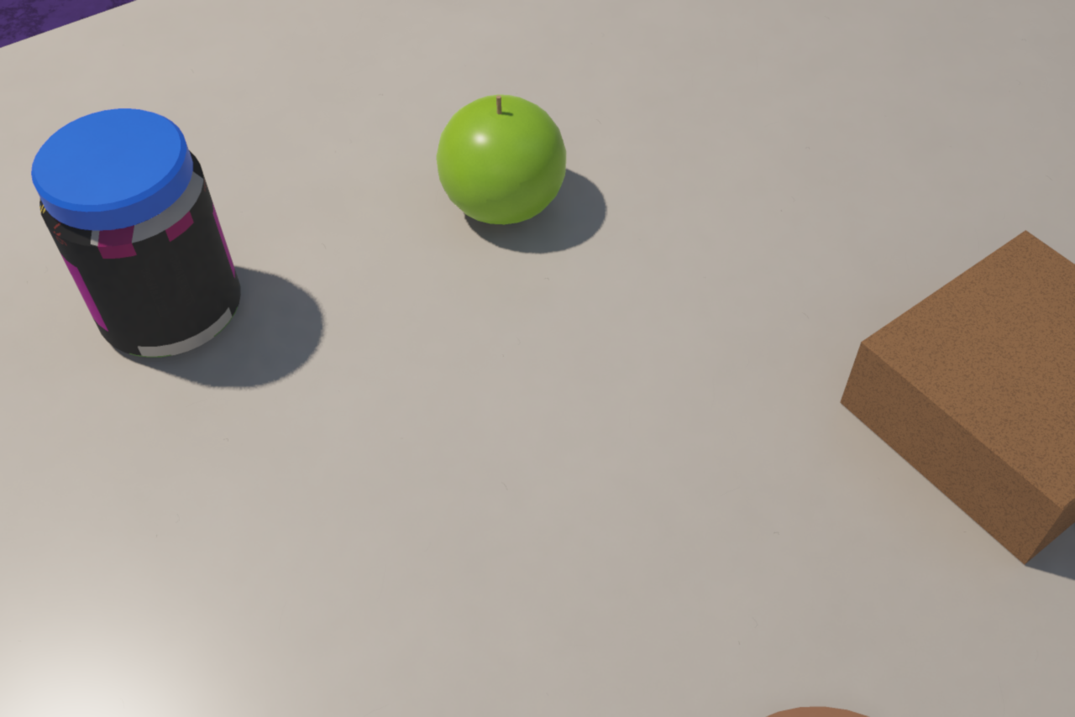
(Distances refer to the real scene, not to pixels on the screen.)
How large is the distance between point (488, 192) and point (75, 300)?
8.58 inches

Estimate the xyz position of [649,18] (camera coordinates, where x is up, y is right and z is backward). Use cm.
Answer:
(21.7, 7.1, -71.0)

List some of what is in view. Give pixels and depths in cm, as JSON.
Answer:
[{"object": "jar", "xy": [137, 231], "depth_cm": 47.8}]

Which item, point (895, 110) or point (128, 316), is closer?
point (128, 316)

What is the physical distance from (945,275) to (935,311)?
0.085 meters

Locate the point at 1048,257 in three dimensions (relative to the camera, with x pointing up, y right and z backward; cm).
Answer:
(4.7, 23.6, -51.6)

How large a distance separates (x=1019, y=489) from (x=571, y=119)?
1.077 ft

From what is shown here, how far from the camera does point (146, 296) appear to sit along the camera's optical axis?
1.653 feet

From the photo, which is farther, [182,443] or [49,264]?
[49,264]

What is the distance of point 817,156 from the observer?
0.629 metres

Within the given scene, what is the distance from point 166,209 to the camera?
0.483 meters

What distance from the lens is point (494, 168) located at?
0.551m

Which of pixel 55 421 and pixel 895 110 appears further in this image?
pixel 895 110

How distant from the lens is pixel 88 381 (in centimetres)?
53.6

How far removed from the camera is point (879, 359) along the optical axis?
1.583ft

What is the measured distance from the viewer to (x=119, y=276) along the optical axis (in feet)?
1.613

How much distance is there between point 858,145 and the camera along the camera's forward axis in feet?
2.080

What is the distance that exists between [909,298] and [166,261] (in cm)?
35.9
